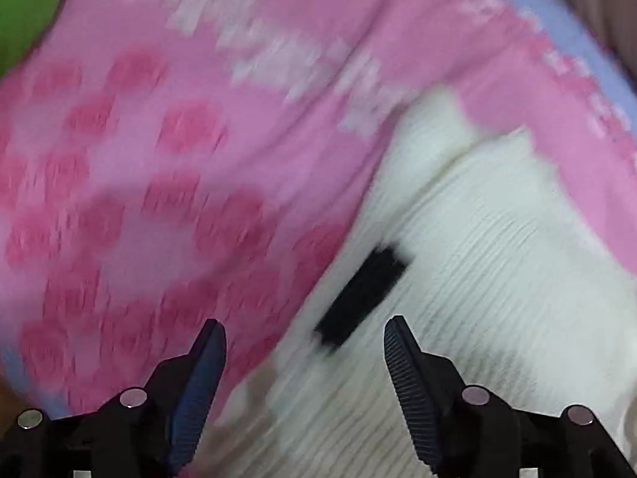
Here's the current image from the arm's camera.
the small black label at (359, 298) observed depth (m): 0.163
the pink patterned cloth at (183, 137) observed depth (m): 0.190
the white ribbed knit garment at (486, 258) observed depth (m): 0.183
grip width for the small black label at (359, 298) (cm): 1.7
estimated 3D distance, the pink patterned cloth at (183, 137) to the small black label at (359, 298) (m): 0.123
